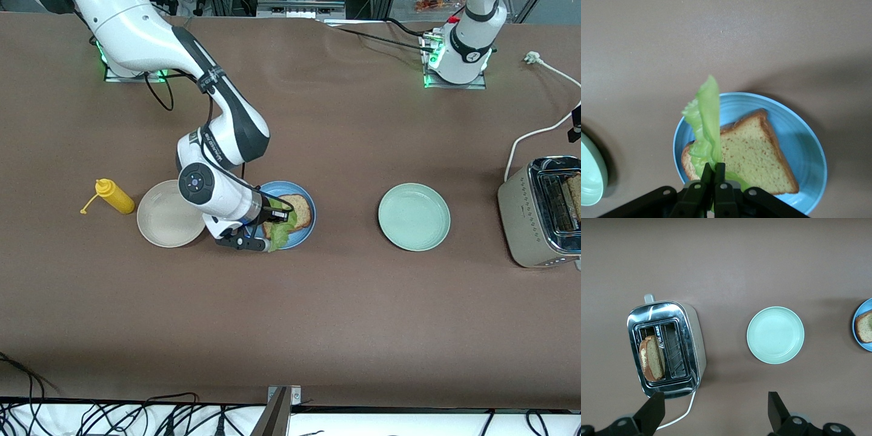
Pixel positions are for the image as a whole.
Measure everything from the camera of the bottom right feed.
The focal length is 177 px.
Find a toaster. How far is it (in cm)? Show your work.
Position in the image: (688, 340)
Edge pixels: (657, 301), (679, 397)
Size in the image = √((679 - 657)² + (397 - 301)²) = 98 px
Physical size ≈ 24.5 cm
Distance from the camera = focal length × physical size / size in the image = 177 × 24.5 / 98 = 44.2 cm
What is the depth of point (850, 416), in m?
0.656
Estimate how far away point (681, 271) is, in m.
0.597
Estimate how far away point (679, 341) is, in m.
0.436
